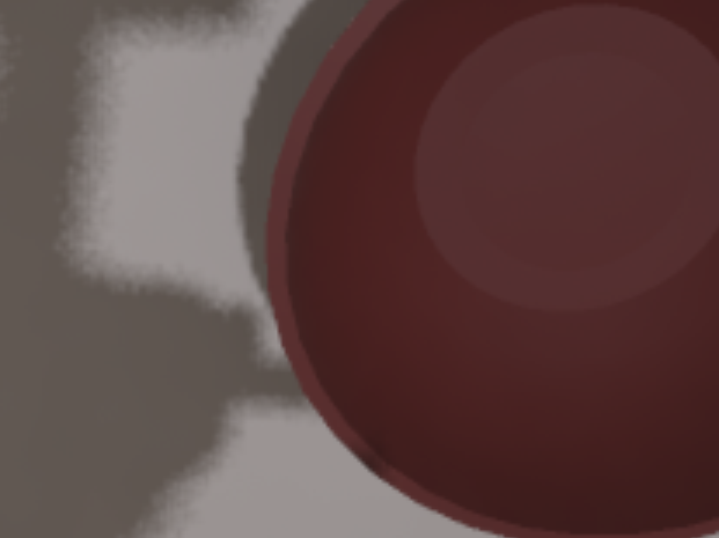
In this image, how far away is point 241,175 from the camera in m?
0.20

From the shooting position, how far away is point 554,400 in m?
0.20

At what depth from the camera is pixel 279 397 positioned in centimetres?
21.7

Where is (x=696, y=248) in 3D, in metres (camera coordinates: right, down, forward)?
(0.062, -0.004, 0.201)

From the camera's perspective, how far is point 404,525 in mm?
232

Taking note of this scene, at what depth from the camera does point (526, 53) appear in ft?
0.60

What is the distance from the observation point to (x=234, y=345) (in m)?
0.21

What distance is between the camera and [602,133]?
0.19m

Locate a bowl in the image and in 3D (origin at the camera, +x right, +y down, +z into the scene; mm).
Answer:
(647, 203), at (52, -12, 197)

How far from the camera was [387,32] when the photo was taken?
0.532ft

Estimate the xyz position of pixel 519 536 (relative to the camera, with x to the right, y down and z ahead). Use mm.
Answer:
(26, 45, 180)
